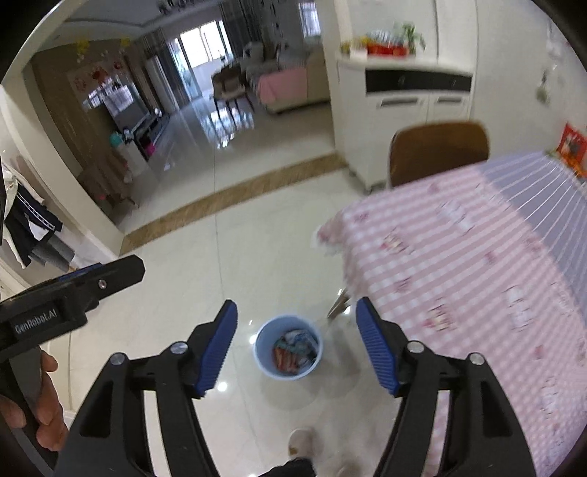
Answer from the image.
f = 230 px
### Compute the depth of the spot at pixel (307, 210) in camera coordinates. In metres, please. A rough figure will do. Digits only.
1.4

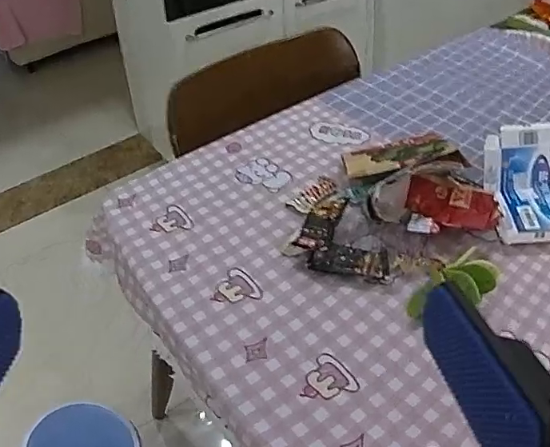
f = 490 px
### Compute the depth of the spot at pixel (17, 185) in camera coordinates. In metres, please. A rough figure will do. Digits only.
1.9

